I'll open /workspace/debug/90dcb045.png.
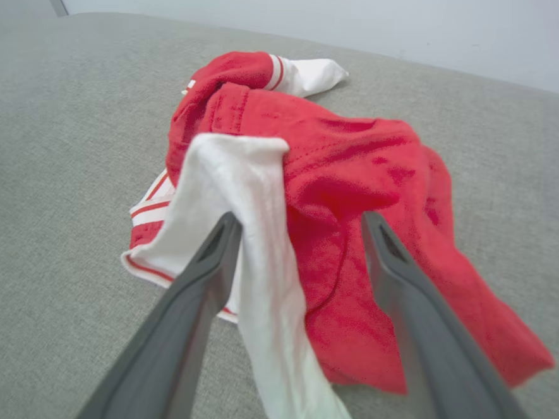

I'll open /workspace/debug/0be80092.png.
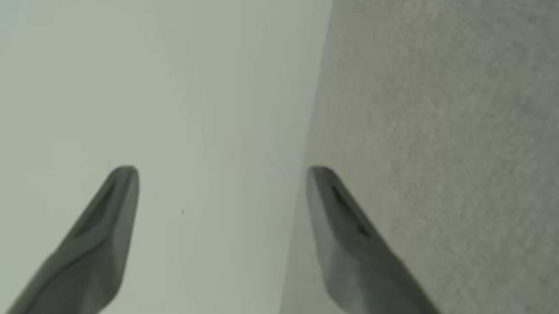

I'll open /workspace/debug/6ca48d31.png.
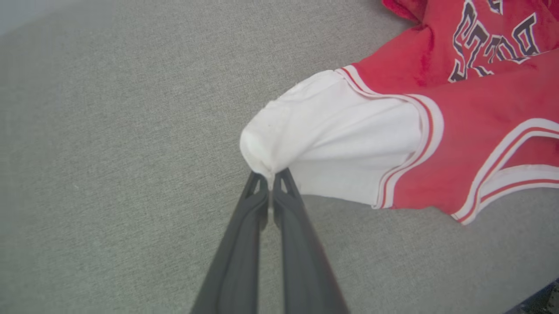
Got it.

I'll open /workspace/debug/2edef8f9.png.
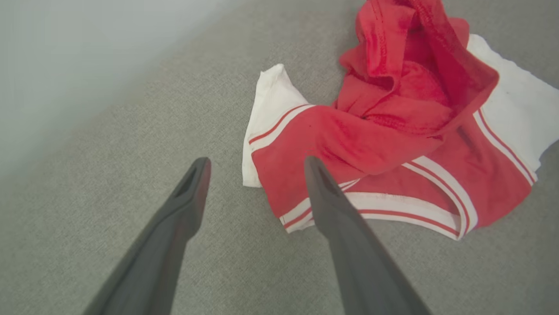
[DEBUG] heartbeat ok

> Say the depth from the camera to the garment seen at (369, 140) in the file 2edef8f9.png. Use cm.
18.0
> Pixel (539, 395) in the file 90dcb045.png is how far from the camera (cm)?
13.9
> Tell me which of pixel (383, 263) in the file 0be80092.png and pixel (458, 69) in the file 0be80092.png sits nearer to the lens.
pixel (383, 263) in the file 0be80092.png
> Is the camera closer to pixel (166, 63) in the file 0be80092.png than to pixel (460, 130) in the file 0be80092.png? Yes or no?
No
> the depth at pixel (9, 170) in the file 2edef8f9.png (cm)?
36.5
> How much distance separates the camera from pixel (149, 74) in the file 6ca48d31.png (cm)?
21.8
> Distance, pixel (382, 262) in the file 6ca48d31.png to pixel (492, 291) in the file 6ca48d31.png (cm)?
10.5
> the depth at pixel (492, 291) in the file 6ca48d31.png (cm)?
17.3
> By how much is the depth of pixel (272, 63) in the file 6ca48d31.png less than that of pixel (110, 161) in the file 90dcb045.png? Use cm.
4.4
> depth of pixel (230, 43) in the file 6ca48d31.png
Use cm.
22.6
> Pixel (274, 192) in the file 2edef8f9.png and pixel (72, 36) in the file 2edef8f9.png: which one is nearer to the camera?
pixel (274, 192) in the file 2edef8f9.png
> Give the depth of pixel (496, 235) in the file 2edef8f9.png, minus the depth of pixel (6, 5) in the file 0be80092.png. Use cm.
-29.9
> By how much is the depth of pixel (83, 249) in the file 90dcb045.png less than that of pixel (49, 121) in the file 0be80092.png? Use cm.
41.5
